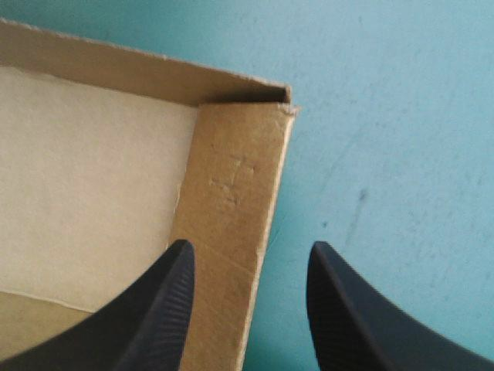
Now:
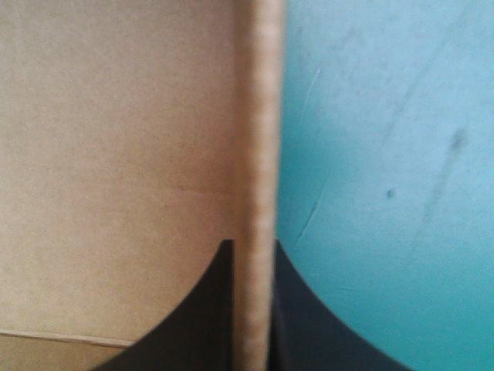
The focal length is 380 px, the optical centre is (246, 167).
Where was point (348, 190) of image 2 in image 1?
[301, 222]
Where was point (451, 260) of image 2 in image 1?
[363, 270]
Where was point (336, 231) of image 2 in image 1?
[293, 249]
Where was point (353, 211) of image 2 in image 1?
[304, 236]
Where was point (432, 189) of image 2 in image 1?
[349, 224]
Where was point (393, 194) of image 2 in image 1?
[326, 225]
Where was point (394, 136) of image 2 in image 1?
[327, 190]
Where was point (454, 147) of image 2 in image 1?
[360, 198]
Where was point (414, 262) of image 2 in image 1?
hidden
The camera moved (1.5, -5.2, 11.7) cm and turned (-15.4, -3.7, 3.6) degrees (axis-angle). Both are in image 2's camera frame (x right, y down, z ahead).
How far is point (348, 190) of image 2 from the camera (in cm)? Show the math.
Match in image 1: (301, 222)
Lens distortion: small
Without the rotation = (301, 222) rotated by (15.4, 3.7, -3.6) degrees = (327, 115)
Shift in y = 115 − 190 = -75 px
Pixels from centre = 115 − 167 = -52 px
Depth = (focal length × move down − pixels from centre × move ahead) / shift = (380 × (-5.2) − (-52) × 11.7) / (-75) = (-1976 − (-608.4)) / (-75) = -1367.6 / (-75) = 18.2 cm
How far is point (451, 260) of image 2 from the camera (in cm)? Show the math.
Match in image 1: (363, 270)
Lens distortion: small
Without the rotation = (363, 270) rotated by (15.4, 3.7, -3.6) degrees = (389, 158)
Shift in y = 158 − 260 = -102 px
Pixels from centre = 158 − 167 = -9 px
Depth = (focal length × move down − pixels from centre × move ahead) / shift = (380 × (-5.2) − (-9) × 11.7) / (-102) = (-1976 − (-105.3)) / (-102) = -1870.7 / (-102) = 18.3 cm
